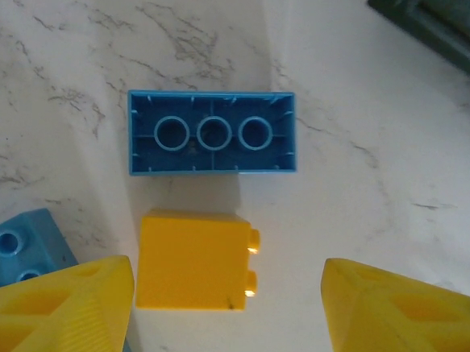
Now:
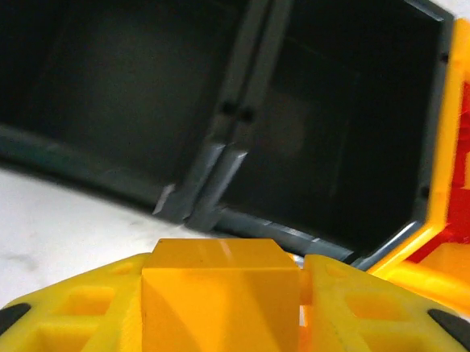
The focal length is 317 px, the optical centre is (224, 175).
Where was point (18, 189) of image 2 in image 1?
[373, 69]
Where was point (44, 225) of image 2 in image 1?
[393, 119]
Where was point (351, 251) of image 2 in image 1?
out of view
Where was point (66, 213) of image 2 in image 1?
[416, 111]
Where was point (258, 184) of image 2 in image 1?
out of view
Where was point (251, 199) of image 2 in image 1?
out of view
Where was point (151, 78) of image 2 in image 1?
out of view
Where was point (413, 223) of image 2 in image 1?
out of view
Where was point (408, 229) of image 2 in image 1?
out of view
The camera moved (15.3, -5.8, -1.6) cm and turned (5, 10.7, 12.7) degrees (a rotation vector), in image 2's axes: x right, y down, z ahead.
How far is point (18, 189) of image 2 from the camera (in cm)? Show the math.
Same point in image 1: (373, 69)
Lens distortion: small
Without the rotation = (373, 69) rotated by (-5, -10.7, -12.7) degrees = (282, 83)
Shift in x = 282 − 18 = 264 px
Pixels from centre = 282 − 224 = 58 px
Depth = (focal length × move right − pixels from centre × move ahead) / shift = (317 × 15.3 − 58 × (-1.6)) / 264 = (4850.1 − (-92.8)) / 264 = 4942.9 / 264 = 18.7 cm
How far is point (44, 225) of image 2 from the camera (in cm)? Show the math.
Same point in image 1: (393, 119)
Lens distortion: small
Without the rotation = (393, 119) rotated by (-5, -10.7, -12.7) degrees = (310, 124)
Shift in x = 310 − 44 = 266 px
Pixels from centre = 310 − 224 = 86 px
Depth = (focal length × move right − pixels from centre × move ahead) / shift = (317 × 15.3 − 86 × (-1.6)) / 266 = (4850.1 − (-137.6)) / 266 = 4987.7 / 266 = 18.8 cm
